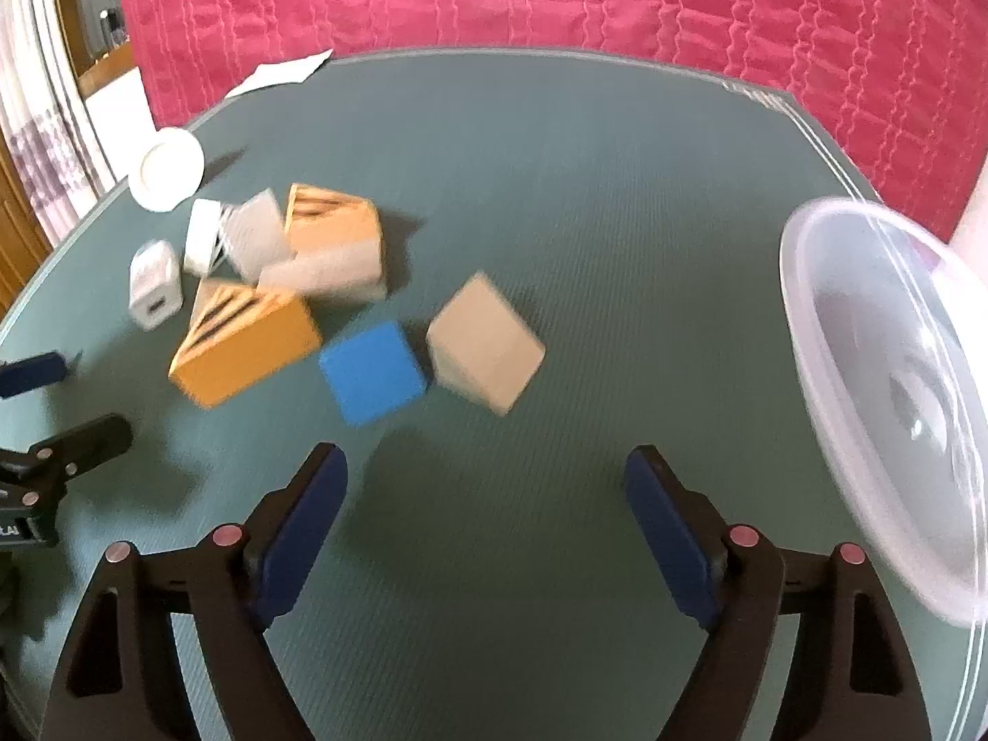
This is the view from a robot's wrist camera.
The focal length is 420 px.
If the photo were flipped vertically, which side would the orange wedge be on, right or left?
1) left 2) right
1
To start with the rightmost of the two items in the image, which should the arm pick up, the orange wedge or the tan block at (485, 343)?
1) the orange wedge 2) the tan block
2
